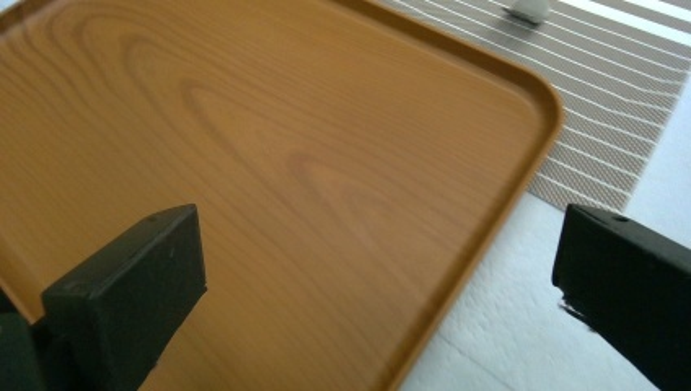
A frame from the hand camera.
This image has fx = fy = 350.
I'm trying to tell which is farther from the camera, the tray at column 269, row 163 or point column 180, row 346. The tray at column 269, row 163.
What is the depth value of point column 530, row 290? 16.6 cm.
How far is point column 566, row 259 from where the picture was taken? 8.8 cm.
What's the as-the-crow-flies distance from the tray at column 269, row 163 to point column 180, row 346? 10.2 cm.
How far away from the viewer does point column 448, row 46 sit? 22.3 cm.
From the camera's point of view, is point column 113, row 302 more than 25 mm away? Yes.
